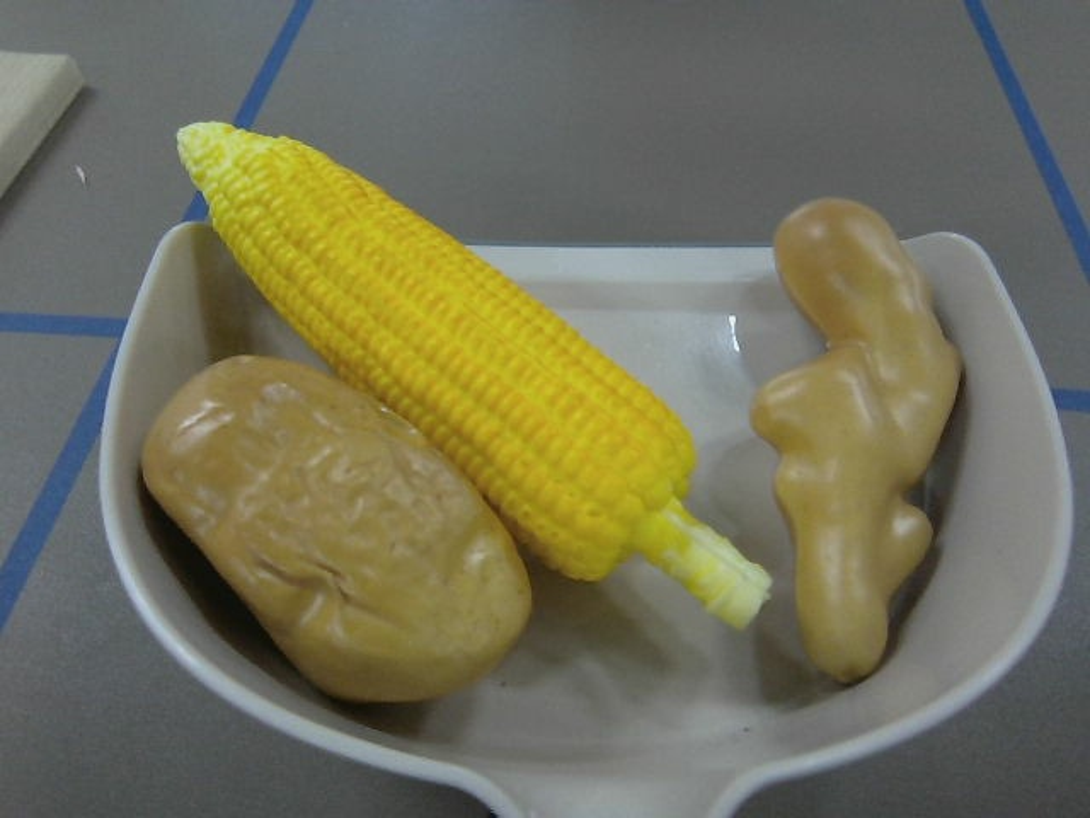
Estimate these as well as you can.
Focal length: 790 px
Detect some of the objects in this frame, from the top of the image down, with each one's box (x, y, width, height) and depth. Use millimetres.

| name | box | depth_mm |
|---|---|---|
| light wooden board | [0, 51, 83, 145] | 387 |
| yellow corn cob | [179, 123, 591, 504] | 193 |
| brown ginger root | [751, 199, 211, 484] | 217 |
| brown potato | [141, 356, 390, 344] | 160 |

